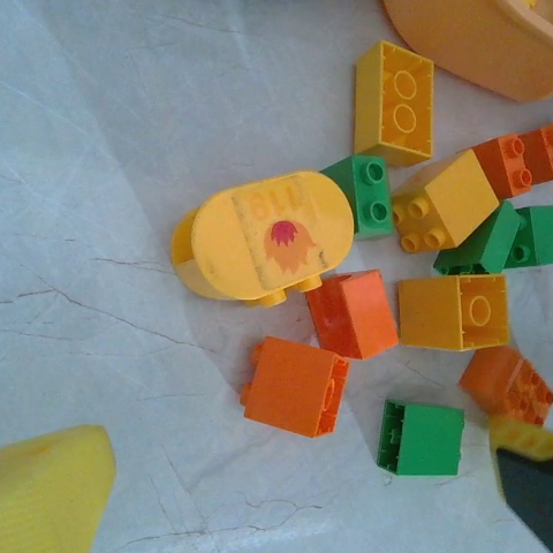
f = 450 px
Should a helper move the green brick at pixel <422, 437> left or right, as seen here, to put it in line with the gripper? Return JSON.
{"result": "left"}
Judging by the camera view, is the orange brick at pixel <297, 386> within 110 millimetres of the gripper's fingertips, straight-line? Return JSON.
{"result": true}
